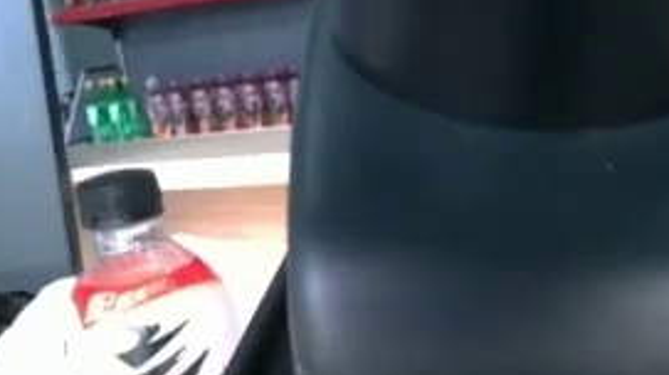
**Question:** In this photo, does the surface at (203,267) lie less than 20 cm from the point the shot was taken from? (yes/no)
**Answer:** no

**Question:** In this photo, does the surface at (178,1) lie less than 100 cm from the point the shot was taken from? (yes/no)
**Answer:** no

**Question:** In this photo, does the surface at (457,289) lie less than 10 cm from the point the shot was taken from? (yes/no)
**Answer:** yes

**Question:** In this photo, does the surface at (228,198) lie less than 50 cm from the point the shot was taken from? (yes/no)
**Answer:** no

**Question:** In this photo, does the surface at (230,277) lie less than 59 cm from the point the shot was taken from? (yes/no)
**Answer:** yes

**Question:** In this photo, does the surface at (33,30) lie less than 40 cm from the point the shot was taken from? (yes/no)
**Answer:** no

